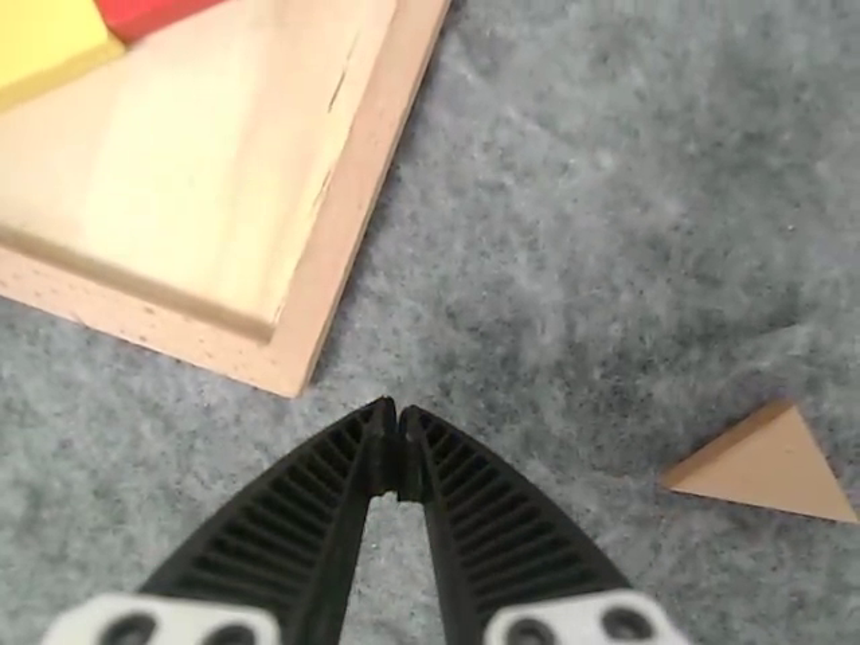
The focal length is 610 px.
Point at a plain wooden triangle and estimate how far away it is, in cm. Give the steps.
Pixel: (765, 462)
Edges: (759, 506), (778, 400)
Size in pixels = √((778 − 759)² + (506 − 400)²) = 108 px
Actual size ≈ 2.4 cm
Depth = focal length × actual size / size in pixels = 610 × 2.4 / 108 = 13.6 cm
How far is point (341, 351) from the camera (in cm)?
14.1
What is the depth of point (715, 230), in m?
0.142
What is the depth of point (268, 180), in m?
0.136
